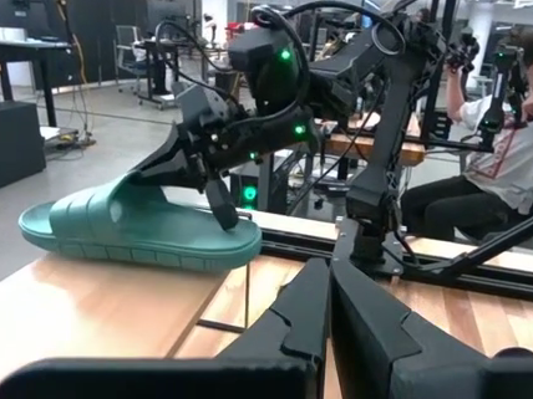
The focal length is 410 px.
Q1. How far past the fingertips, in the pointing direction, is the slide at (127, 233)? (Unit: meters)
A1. 0.293m

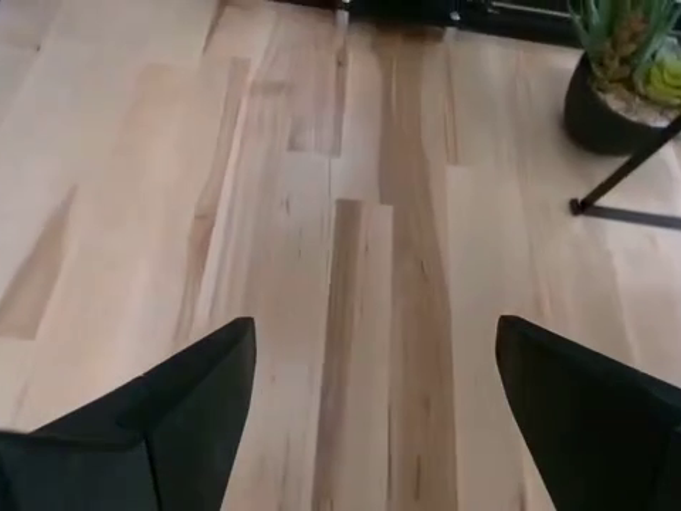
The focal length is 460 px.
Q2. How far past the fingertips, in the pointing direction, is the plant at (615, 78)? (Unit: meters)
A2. 0.292m

